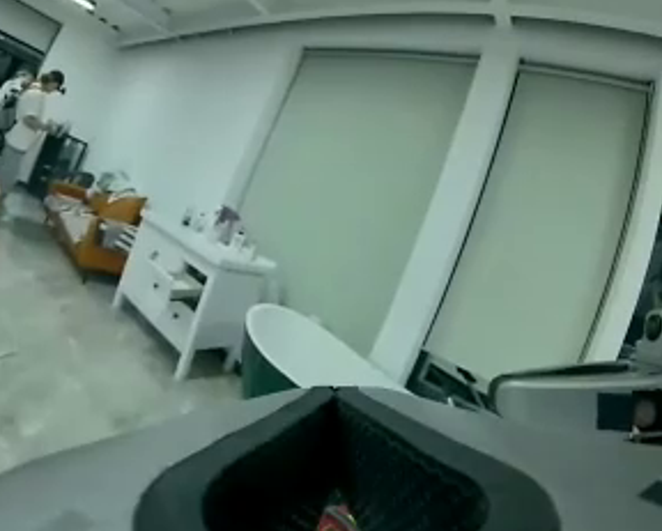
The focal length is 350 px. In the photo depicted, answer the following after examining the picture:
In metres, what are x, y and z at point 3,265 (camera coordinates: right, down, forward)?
(-2.420, 0.076, 2.019)

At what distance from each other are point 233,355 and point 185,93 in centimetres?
272.5

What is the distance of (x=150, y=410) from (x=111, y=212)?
89.85 inches

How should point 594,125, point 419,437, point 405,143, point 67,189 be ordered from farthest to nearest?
point 67,189 → point 405,143 → point 594,125 → point 419,437

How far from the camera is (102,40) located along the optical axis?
3879 mm

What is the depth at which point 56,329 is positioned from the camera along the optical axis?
1.746 metres

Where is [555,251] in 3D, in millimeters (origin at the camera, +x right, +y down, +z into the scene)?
(1165, -47, 1636)

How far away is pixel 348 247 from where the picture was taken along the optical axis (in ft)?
7.329

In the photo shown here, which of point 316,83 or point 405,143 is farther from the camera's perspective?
point 316,83

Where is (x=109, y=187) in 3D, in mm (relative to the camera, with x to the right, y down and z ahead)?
(-2385, -788, 3283)

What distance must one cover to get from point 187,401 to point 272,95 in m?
2.300

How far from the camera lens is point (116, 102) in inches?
161.61

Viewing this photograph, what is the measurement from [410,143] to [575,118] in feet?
3.315

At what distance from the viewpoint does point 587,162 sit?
62.07 inches

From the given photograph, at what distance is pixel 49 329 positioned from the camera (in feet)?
5.591

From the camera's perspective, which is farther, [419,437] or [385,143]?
[385,143]

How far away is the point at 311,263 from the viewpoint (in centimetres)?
235.1

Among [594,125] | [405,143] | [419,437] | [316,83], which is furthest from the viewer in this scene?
[316,83]

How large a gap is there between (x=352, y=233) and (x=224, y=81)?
2.024 metres

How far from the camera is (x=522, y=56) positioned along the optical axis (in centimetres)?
169.8

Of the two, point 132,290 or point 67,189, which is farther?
point 67,189

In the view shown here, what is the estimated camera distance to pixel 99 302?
2358mm

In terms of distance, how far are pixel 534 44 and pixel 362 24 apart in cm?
126.5
